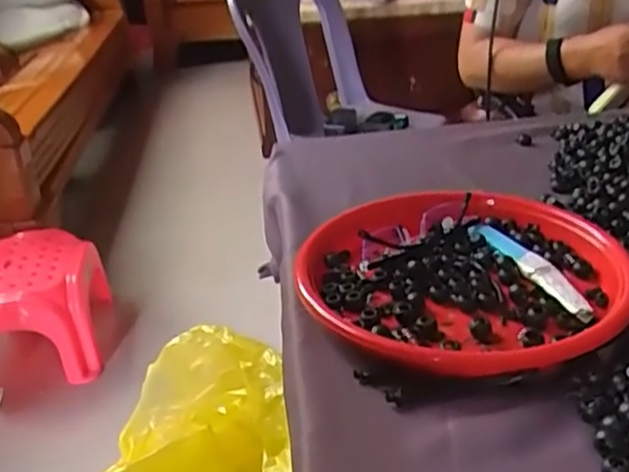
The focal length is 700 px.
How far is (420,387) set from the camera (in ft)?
1.52

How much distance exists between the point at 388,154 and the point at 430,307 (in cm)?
44.3

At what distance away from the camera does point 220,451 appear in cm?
57.4

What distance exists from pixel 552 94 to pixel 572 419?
92.5 cm

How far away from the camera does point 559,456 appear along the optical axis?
1.333 ft

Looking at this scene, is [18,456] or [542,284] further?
[18,456]

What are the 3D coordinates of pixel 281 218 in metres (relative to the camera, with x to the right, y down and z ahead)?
(-0.038, -0.020, 0.794)

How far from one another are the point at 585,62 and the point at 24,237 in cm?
110.9

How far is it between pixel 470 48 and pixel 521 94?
0.423ft

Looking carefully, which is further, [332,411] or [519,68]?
[519,68]

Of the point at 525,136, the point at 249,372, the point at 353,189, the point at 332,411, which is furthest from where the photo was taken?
the point at 353,189

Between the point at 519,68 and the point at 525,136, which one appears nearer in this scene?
the point at 525,136

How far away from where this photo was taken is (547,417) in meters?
0.44

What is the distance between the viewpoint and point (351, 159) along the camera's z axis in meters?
0.96

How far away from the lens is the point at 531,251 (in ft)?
1.98

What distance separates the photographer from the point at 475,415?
0.44 meters

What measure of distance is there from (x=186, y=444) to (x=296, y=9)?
1824 mm

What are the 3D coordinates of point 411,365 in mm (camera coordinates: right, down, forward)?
(65, 87, 468)

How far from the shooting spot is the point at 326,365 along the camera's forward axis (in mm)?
485

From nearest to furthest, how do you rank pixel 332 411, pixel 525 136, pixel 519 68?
pixel 332 411, pixel 525 136, pixel 519 68

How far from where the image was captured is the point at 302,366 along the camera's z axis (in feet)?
1.62

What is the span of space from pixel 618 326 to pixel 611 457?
11.3 centimetres

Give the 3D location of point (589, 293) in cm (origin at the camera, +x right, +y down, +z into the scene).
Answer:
(21.5, 4.5, 54.6)
